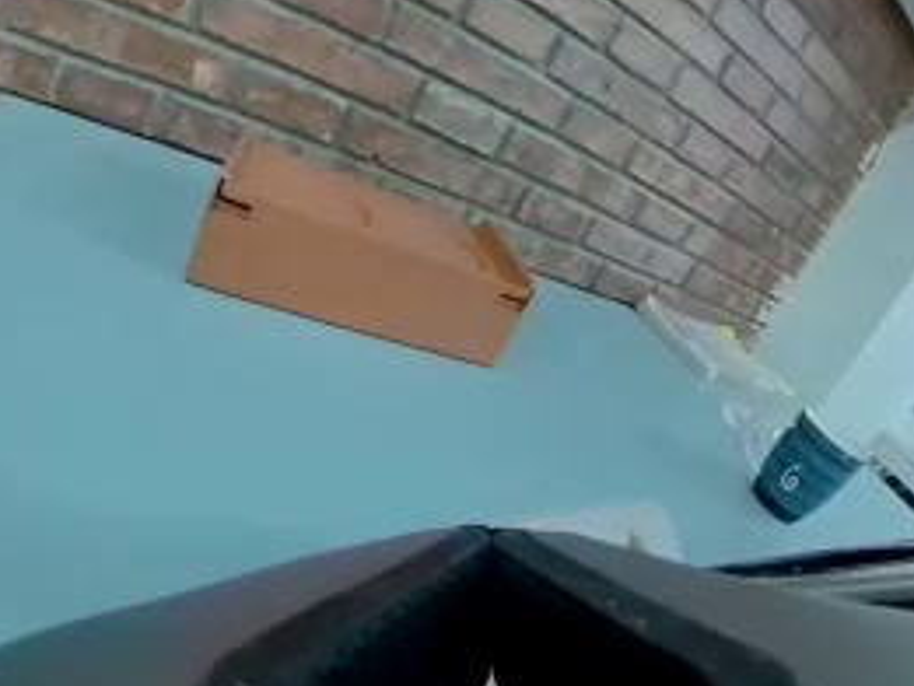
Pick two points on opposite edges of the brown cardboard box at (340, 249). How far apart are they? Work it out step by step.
True span ≈ 23.1 cm
Endpoints: (212, 207), (524, 311)
Apparent span = √((524 − 212)² + (311 − 207)²) = 329 px
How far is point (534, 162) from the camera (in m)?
0.633
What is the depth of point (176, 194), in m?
0.412
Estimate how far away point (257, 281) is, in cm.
33.0
